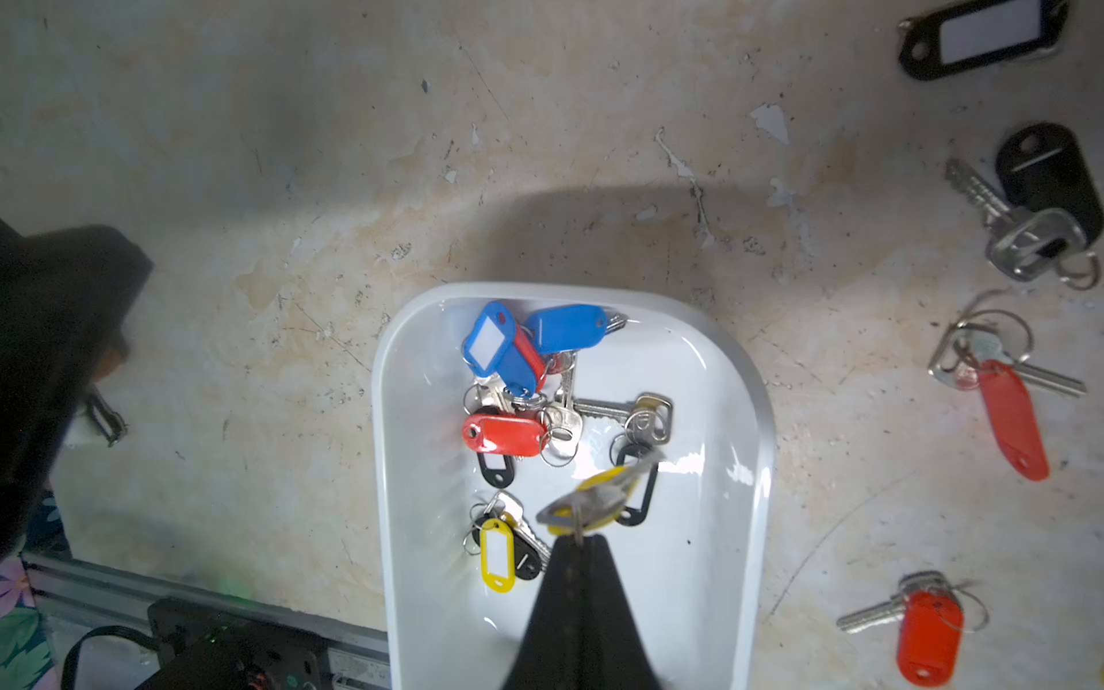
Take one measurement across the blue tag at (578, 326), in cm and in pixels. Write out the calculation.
Actual span ≈ 3.7 cm
Endpoints: (532, 335), (608, 321)
Apparent span = sqrt((608 - 532)^2 + (335 - 321)^2) = 77 px
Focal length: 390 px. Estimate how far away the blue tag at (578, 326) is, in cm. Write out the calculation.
Depth = focal length * actual span / apparent span = 390 * 3.7 / 77 = 18.7 cm
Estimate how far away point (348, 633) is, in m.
0.30
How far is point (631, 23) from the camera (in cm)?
17.6
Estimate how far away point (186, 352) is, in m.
0.29
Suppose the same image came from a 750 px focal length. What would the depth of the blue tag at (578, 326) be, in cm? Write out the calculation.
Depth = focal length * actual span / apparent span = 750 * 3.7 / 77 = 36.0 cm
